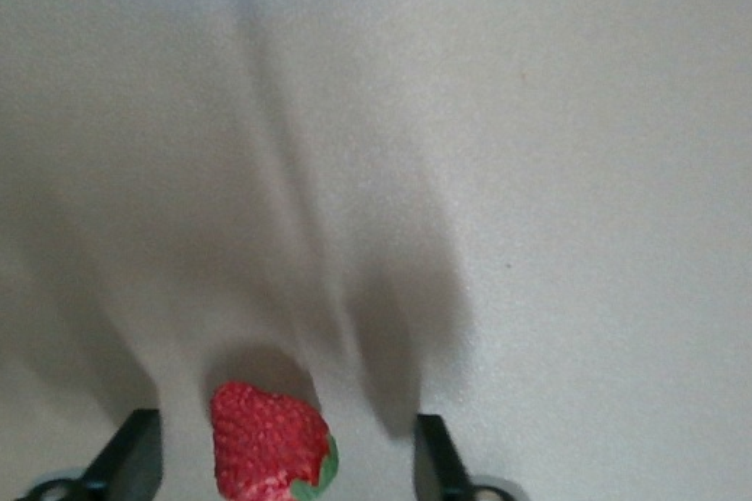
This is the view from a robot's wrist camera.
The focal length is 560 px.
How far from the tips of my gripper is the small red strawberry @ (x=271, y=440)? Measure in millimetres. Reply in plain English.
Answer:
The small red strawberry @ (x=271, y=440) lies roughly 34 mm from the fingertips.
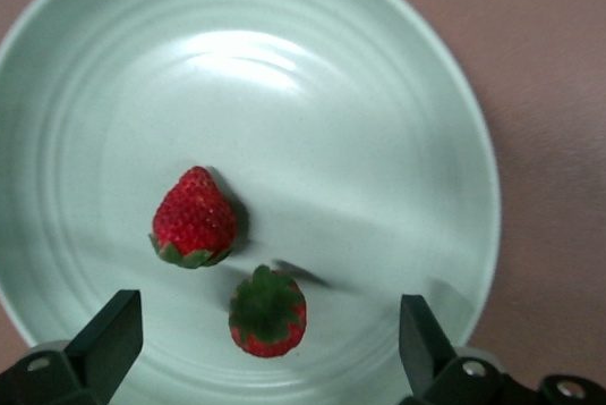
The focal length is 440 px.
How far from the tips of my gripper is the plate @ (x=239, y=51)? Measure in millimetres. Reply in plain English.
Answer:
The plate @ (x=239, y=51) lies roughly 102 mm from the fingertips.
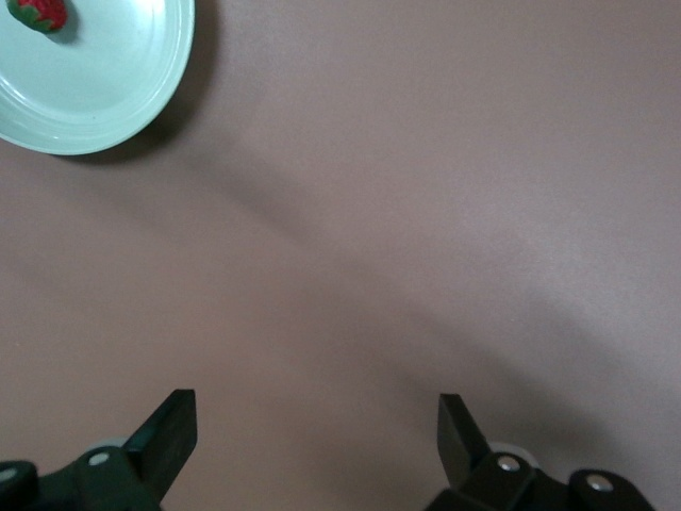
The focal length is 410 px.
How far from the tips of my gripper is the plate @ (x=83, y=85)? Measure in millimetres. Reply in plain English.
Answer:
The plate @ (x=83, y=85) lies roughly 290 mm from the fingertips.
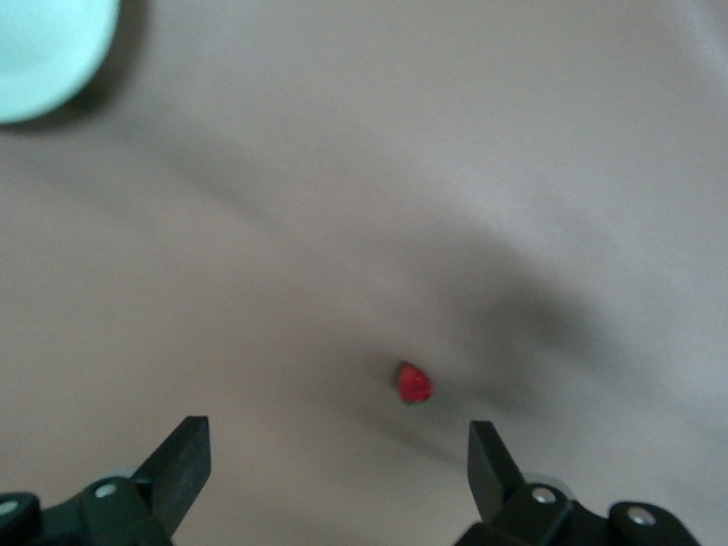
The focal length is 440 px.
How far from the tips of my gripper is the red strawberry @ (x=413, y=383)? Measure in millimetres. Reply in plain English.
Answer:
The red strawberry @ (x=413, y=383) lies roughly 236 mm from the fingertips.
